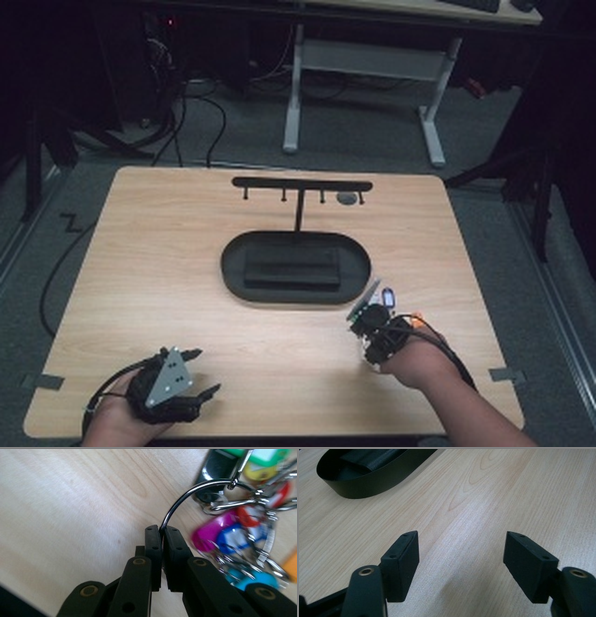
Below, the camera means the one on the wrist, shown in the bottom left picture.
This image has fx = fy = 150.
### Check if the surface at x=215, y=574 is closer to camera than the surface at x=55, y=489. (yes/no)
Yes.

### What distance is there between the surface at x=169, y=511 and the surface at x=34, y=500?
~102 mm.

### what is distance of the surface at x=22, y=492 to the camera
~112 mm.

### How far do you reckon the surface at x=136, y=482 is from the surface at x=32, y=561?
~106 mm.

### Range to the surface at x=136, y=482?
~112 mm.

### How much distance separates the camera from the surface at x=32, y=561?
~124 mm.

